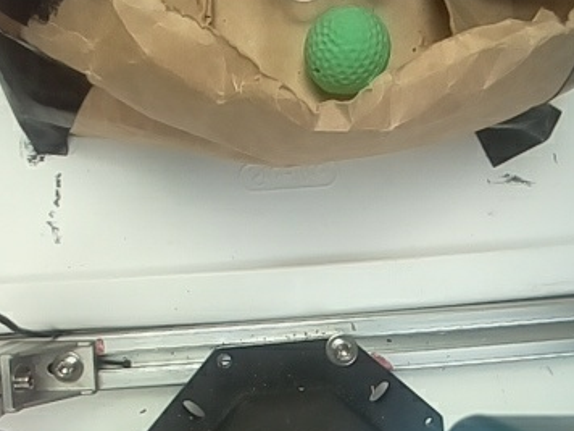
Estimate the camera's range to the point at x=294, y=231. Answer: Approx. 28.9 centimetres.
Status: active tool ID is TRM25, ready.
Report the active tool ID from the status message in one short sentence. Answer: The active tool ID is TRM25.
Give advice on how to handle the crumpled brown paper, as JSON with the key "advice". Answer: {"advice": "Grip it gently and avoid pulling hard, since the paper can tear."}
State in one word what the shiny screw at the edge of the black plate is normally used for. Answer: Fastening
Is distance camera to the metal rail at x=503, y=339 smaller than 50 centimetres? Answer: Yes.
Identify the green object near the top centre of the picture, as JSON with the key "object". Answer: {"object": "dimpled ball"}
